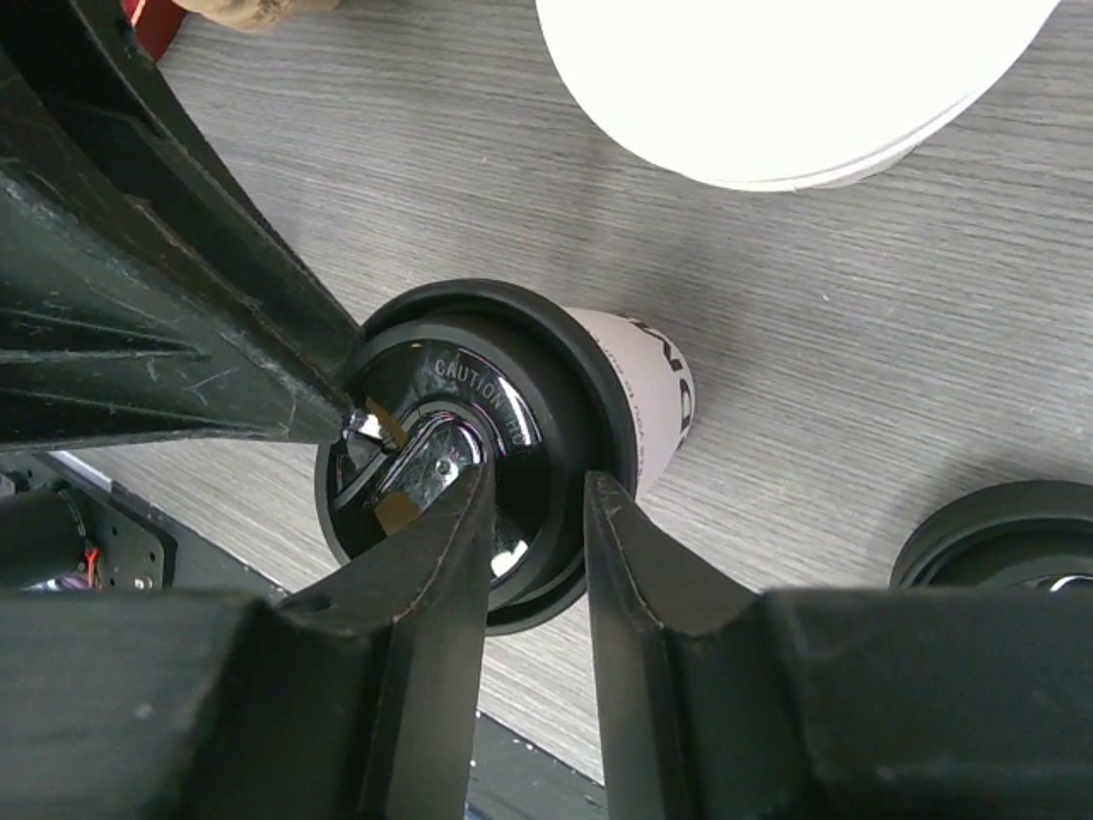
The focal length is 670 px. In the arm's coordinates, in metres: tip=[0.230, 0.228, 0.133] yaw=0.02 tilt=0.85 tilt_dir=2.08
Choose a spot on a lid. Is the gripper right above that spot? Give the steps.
Lid: at (753, 94)
Going straight down, the gripper lands at: (536, 490)
Gap right in the image ≈ 0.046 m
Gap up in the image ≈ 0.075 m
Image right, in the arm's axes = (cos(yaw), sin(yaw)) = (cos(0.02), sin(0.02)) = (1.000, 0.020)
Image up, in the arm's axes = (-sin(yaw), cos(yaw)) = (-0.020, 1.000)
Move = gap right * image right + gap up * image up = 0.046 * (1.000, 0.020) + 0.075 * (-0.020, 1.000) = (0.044, 0.076) m
Goal = tip + move = (0.230, 0.228) + (0.044, 0.076) = (0.274, 0.304) m
Length of the move = sqrt(0.044^2 + 0.076^2) = 0.088 m
Lined up (within 0.02 m)? 0.088 >= 0.02, so no
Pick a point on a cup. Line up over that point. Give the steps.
Cup: at (468, 371)
Going straight down, the gripper lands at: (536, 490)
Gap right in the image ≈ -0.015 m
Gap up in the image ≈ 0.026 m
Image right, in the arm's axes = (cos(yaw), sin(yaw)) = (cos(0.02), sin(0.02)) = (1.000, 0.020)
Image up, in the arm's axes = (-sin(yaw), cos(yaw)) = (-0.020, 1.000)
Move = gap right * image right + gap up * image up = -0.015 * (1.000, 0.020) + 0.026 * (-0.020, 1.000) = (-0.016, 0.026) m
Goal = tip + move = (0.230, 0.228) + (-0.016, 0.026) = (0.214, 0.254) m
Length of the move = sqrt((-0.016)^2 + 0.026^2) = 0.031 m
Lined up before moving (within 0.02 m)? 0.031 >= 0.02, so no
